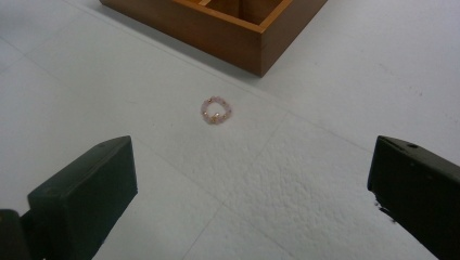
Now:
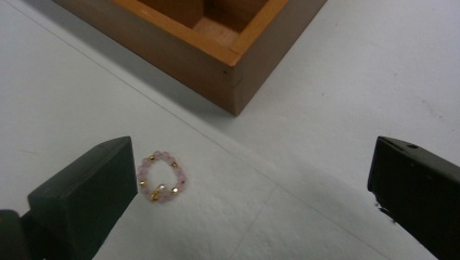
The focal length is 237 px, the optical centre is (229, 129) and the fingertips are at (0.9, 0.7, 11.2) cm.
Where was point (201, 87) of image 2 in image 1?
[239, 58]
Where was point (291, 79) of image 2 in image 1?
[295, 56]
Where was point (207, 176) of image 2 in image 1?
[245, 108]
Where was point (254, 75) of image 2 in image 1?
[272, 47]
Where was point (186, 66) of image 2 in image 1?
[231, 44]
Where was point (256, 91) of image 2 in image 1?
[273, 63]
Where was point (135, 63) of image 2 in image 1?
[194, 52]
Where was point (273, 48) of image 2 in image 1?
[283, 32]
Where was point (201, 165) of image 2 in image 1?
[241, 103]
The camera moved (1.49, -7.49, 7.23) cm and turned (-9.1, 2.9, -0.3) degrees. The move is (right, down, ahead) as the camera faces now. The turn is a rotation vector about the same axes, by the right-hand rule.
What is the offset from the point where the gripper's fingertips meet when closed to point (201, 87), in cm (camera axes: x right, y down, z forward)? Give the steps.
In image 1: (239, 58)
Lens distortion: small
With the camera's turn undone = (239, 58) rotated by (9.1, -2.9, 0.3) degrees = (228, 15)
Disparity in y = 15 − 87 = -72 px
Pixels from centre = 15 − 129 = -114 px
Depth = (focal length × move down − pixels from centre × move ahead) / disparity = (237 × (-7.49) − (-114) × 7.23) / (-72) = (-1775.13 − (-824.22)) / (-72) = -950.91 / (-72) = 13.2 cm
Right of the camera = (x − centre x) × depth / focal length = (201 − 229) × 13.2 / 237 = -1.6 cm
Down from the camera = (y − centre y) × depth / focal length = (87 − 129) × 13.2 / 237 = -2.3 cm
Offset = (right, down, depth) − fingertips = (-1.6, -2.3, 13.2) − (0.9, 0.7, 11.2) = (-2.5, -3.0, 2.0) cm
If I closed now, would that point be between the fingertips? no
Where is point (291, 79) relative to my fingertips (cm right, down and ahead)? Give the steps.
In image 1: (295, 56)
Lens distortion: small
With the camera's turn undone = (295, 56) rotated by (9.1, -2.9, 0.3) degrees = (287, 14)
Disparity in y = 14 − 79 = -65 px
Pixels from centre = 14 − 129 = -115 px
Depth = (focal length × move down − pixels from centre × move ahead) / disparity = (237 × (-7.49) − (-115) × 7.23) / (-65) = (-1775.13 − (-831.45)) / (-65) = -943.68 / (-65) = 14.5 cm
Right of the camera = (x − centre x) × depth / focal length = (291 − 229) × 14.5 / 237 = 3.8 cm
Down from the camera = (y − centre y) × depth / focal length = (79 − 129) × 14.5 / 237 = -3.1 cm
Offset = (right, down, depth) − fingertips = (3.8, -3.1, 14.5) − (0.9, 0.7, 11.2) = (2.9, -3.8, 3.3) cm
If I closed now, would that point be between the fingertips? no
